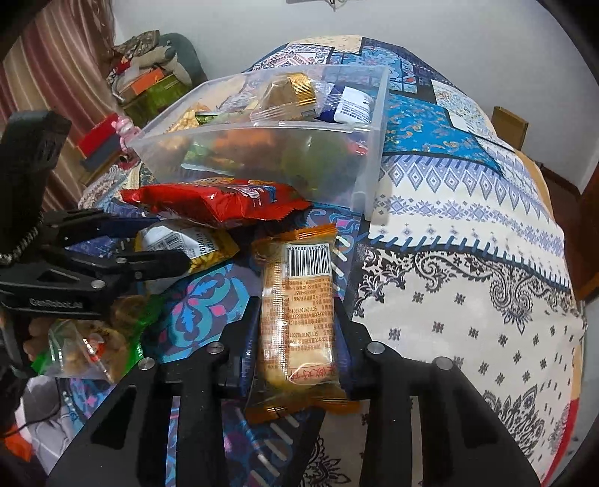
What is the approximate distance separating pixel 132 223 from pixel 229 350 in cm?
15.0

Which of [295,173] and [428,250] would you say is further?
[295,173]

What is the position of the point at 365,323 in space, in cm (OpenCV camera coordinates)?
(3.8, 3.9, 11.3)

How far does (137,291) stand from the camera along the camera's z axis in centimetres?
13.0

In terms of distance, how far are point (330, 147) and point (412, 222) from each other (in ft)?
0.260

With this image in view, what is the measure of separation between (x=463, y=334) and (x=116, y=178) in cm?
96.7

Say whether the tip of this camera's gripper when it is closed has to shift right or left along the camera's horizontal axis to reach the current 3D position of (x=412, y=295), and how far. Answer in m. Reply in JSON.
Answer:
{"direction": "right", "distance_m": 0.066}

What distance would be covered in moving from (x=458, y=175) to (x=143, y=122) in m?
1.810

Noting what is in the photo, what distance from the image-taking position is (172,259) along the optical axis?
5.27 inches

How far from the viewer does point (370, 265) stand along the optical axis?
5.32 inches

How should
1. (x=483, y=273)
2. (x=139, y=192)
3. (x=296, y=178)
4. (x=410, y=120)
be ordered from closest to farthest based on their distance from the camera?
1. (x=483, y=273)
2. (x=139, y=192)
3. (x=296, y=178)
4. (x=410, y=120)

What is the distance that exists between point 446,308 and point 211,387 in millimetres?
117

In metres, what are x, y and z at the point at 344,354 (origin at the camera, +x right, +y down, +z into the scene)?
(0.019, 0.039, 0.077)

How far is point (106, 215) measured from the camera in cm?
15.1

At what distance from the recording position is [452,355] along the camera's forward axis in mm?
86

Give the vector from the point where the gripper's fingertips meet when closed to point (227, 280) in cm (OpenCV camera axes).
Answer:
(-4.3, -1.6, 1.4)

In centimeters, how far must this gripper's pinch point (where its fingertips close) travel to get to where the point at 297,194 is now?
8.5

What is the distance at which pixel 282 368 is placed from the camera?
0.084m

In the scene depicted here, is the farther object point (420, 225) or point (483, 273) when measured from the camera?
point (420, 225)

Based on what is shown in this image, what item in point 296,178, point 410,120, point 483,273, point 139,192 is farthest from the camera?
point 410,120

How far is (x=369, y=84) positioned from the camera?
7.60 inches

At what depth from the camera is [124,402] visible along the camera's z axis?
0.045m

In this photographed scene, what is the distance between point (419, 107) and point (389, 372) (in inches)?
13.72

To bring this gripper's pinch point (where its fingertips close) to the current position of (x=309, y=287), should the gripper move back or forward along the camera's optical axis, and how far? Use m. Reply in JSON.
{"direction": "back", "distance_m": 0.023}

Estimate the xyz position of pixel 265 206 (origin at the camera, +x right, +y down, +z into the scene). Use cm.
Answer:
(-1.6, -2.5, 13.8)

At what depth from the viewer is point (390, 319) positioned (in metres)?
0.111

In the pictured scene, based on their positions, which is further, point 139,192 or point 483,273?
point 139,192
